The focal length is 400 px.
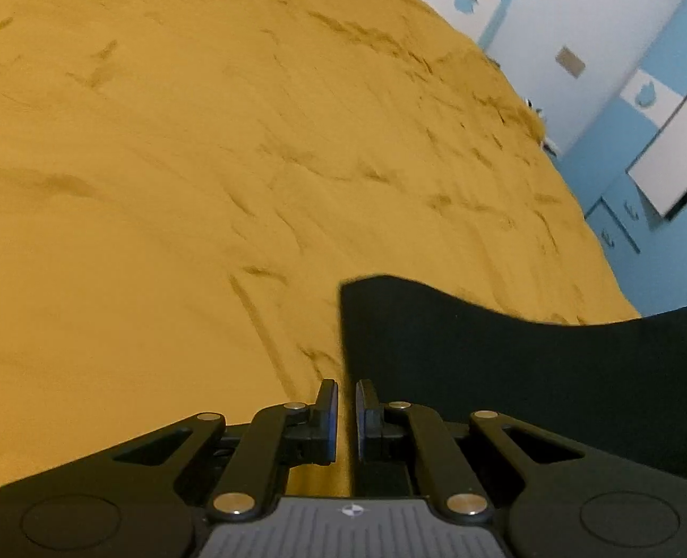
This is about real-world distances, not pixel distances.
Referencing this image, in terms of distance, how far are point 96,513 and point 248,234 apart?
232 mm

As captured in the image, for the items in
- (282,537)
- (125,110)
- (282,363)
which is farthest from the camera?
(125,110)

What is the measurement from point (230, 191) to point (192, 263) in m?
0.088

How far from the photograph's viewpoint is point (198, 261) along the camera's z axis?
0.235 metres

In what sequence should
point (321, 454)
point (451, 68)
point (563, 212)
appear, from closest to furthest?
point (321, 454), point (563, 212), point (451, 68)

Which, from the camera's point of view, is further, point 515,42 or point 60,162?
point 515,42

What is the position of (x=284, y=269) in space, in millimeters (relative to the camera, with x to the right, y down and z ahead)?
(-38, -6, 263)

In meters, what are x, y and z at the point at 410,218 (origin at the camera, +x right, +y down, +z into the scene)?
(0.065, -0.059, 0.389)

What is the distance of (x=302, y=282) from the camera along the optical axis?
0.262 metres

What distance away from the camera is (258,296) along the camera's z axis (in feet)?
0.778

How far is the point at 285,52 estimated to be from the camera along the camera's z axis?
647 mm

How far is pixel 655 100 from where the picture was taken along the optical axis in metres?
1.389

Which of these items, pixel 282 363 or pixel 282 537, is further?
pixel 282 363

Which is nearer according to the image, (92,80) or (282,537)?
(282,537)

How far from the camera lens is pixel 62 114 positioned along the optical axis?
0.273 meters

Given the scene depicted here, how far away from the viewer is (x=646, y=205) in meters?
1.392

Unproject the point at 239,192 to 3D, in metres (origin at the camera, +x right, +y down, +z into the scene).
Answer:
(-0.080, -0.067, 0.302)

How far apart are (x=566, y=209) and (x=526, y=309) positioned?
540mm

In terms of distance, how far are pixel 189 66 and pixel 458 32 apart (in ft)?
3.595

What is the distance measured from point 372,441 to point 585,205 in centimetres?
213.6

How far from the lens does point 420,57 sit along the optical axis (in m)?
1.018

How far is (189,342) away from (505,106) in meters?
1.217

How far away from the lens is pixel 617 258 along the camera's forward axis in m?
1.518
